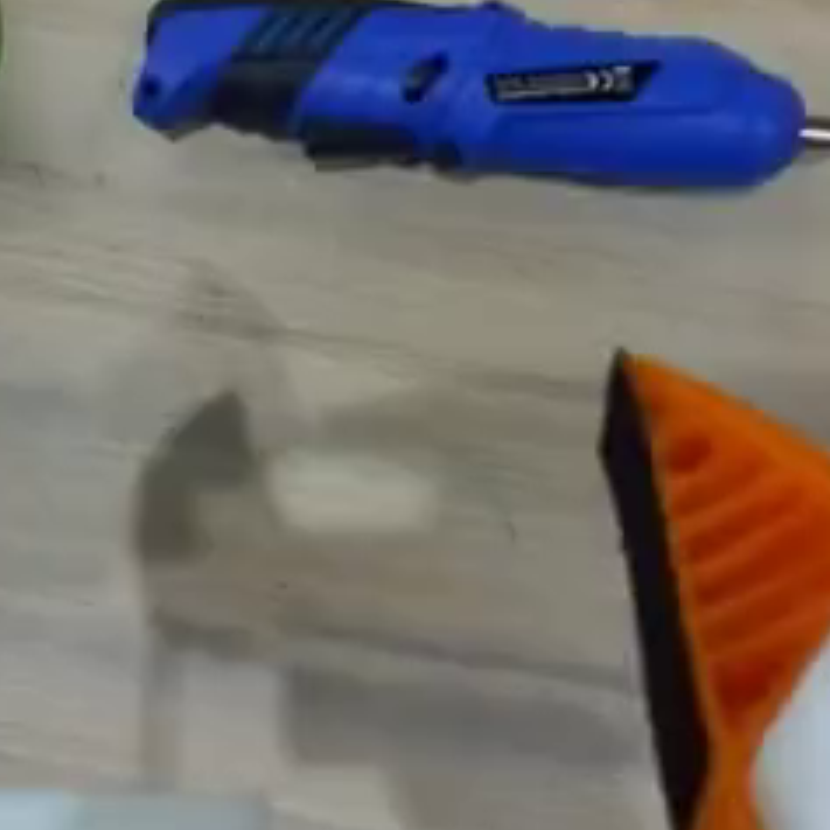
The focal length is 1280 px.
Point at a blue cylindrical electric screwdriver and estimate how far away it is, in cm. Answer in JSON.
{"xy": [376, 78], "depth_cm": 38.8}
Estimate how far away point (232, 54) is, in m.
0.393
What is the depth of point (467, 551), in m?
0.410
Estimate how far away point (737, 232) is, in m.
0.416
